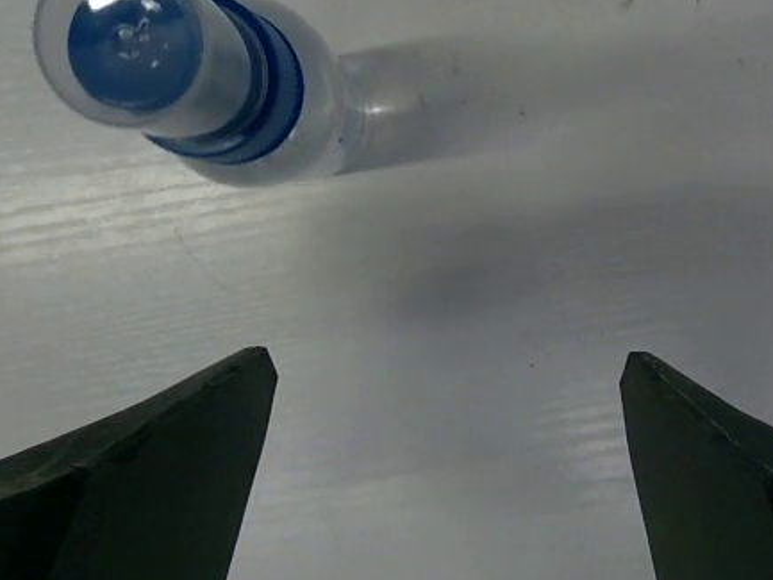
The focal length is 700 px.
By how much, and which way, is the blue-capped bottle off to the side of the gripper, in m?

Left by 0.022 m.

